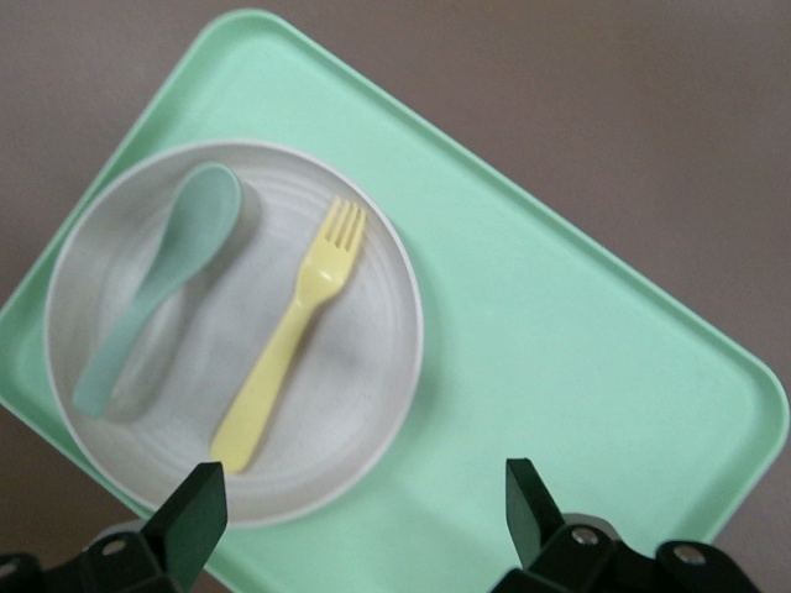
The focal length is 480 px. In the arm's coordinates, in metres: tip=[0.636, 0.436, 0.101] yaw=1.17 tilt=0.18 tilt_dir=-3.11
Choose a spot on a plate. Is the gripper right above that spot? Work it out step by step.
Plate: at (347, 392)
Going straight down, the gripper lands at: (388, 421)
Offset right in the image ≈ -0.023 m
Offset up in the image ≈ 0.013 m
Image right, in the arm's axes = (cos(yaw), sin(yaw)) = (cos(1.17), sin(1.17)) = (0.390, 0.921)
Image up, in the arm's axes = (-sin(yaw), cos(yaw)) = (-0.921, 0.390)
Move = offset right × image right + offset up × image up = -0.023 × (0.390, 0.921) + 0.013 × (-0.921, 0.390) = (-0.021, -0.016) m
New position = tip + move = (0.636, 0.436) + (-0.021, -0.016) = (0.615, 0.420) m
Distance to move = √((-0.021)² + (-0.016)²) = 0.026 m
Lined up (within 0.02 m)? 0.026 ≥ 0.02, so no
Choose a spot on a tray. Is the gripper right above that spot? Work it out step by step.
Tray: at (564, 363)
Going straight down, the gripper lands at: (388, 421)
Offset right in the image ≈ 0.094 m
Offset up in the image ≈ 0.028 m
Image right, in the arm's axes = (cos(yaw), sin(yaw)) = (cos(1.17), sin(1.17)) = (0.390, 0.921)
Image up, in the arm's axes = (-sin(yaw), cos(yaw)) = (-0.921, 0.390)
Move = offset right × image right + offset up × image up = 0.094 × (0.390, 0.921) + 0.028 × (-0.921, 0.390) = (0.011, 0.097) m
New position = tip + move = (0.636, 0.436) + (0.011, 0.097) = (0.647, 0.533) m
Distance to move = √(0.011² + 0.097²) = 0.098 m
Lined up (within 0.02 m)? 0.098 ≥ 0.02, so no
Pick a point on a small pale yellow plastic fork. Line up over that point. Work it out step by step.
Small pale yellow plastic fork: at (328, 262)
Going straight down, the gripper lands at: (388, 421)
Offset right in the image ≈ -0.031 m
Offset up in the image ≈ 0.084 m
Image right, in the arm's axes = (cos(yaw), sin(yaw)) = (cos(1.17), sin(1.17)) = (0.390, 0.921)
Image up, in the arm's axes = (-sin(yaw), cos(yaw)) = (-0.921, 0.390)
Move = offset right × image right + offset up × image up = -0.031 × (0.390, 0.921) + 0.084 × (-0.921, 0.390) = (-0.089, 0.004) m
New position = tip + move = (0.636, 0.436) + (-0.089, 0.004) = (0.547, 0.440) m
Distance to move = √((-0.089)² + 0.004²) = 0.089 m
Lined up before the move (within 0.02 m)? 0.089 ≥ 0.02, so no
